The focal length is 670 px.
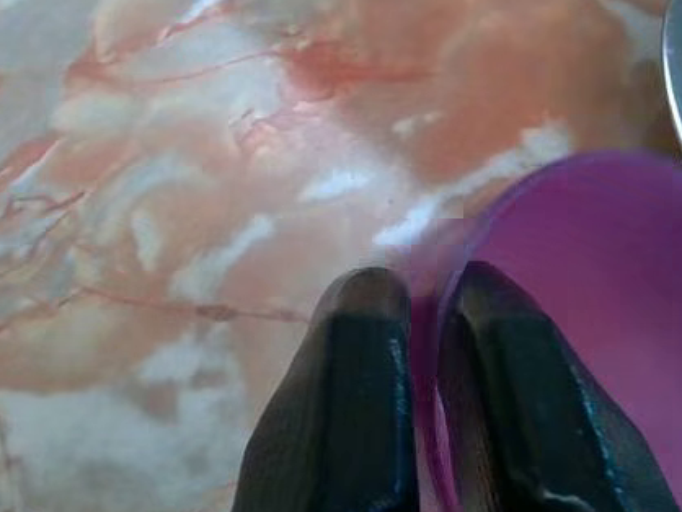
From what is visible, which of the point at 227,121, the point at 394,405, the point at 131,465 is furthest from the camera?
the point at 227,121

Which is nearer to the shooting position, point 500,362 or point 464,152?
point 500,362

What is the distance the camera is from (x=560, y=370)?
0.225 feet

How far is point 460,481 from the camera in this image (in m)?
0.076

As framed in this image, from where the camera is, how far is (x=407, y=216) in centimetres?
21.5

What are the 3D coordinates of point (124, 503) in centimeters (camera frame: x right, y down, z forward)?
(-6.1, 7.0, 19.1)

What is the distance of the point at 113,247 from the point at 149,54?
0.075m

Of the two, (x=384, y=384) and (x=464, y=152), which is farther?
(x=464, y=152)

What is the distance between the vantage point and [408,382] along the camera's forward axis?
0.069 meters

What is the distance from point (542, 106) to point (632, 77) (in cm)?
3.4

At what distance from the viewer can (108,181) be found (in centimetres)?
22.7

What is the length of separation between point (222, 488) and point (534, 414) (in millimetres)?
146

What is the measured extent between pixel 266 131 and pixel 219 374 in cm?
8.4

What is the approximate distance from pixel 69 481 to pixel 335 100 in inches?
5.75

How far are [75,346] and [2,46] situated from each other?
4.84 inches

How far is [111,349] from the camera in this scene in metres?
0.207

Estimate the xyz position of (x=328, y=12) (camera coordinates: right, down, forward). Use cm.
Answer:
(-0.5, -9.0, 24.5)

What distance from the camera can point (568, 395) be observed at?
2.60 inches

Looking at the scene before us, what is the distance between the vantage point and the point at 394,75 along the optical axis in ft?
0.766

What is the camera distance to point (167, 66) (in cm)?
24.1

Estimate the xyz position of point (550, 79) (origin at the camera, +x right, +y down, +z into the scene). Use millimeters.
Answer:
(73, -62, 229)

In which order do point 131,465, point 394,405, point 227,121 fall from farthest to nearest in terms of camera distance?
point 227,121 > point 131,465 > point 394,405

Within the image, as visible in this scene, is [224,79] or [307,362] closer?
[307,362]
